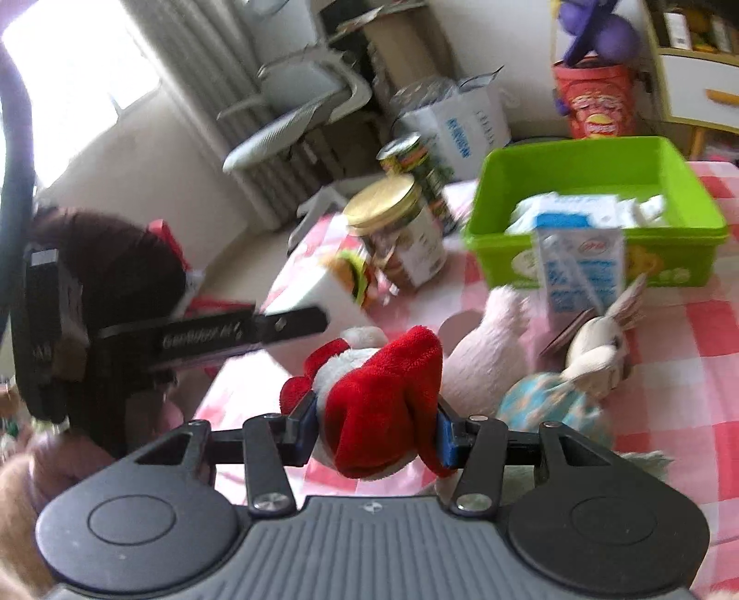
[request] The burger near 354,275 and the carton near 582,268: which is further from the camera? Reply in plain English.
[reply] The burger is more distant.
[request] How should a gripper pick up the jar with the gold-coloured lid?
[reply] Grip its sides firmly, keeping it upright
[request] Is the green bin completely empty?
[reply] No
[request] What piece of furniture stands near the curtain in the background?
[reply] An office chair
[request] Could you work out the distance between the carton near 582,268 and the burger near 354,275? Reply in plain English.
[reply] They're about 227 millimeters apart.
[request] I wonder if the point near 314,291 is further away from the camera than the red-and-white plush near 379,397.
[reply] Yes.
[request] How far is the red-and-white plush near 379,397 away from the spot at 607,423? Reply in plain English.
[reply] roughly 148 millimeters
